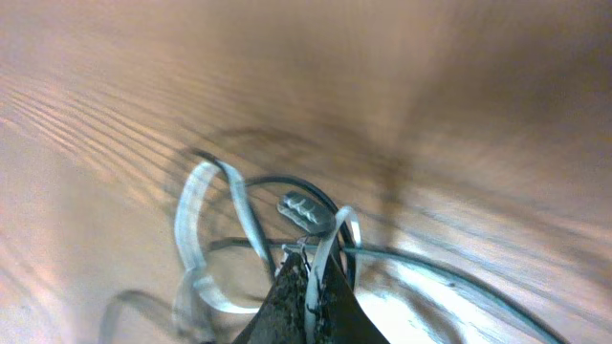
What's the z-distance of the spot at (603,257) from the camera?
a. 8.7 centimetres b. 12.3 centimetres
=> b
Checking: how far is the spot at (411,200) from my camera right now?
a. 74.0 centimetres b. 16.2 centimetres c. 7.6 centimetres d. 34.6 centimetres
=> b
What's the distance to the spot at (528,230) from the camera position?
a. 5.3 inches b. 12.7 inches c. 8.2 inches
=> a
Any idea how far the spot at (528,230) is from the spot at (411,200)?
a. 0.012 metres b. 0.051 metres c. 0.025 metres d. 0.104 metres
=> b
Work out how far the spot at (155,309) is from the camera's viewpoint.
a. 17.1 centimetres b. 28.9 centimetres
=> b
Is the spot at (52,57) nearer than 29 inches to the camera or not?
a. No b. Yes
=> b
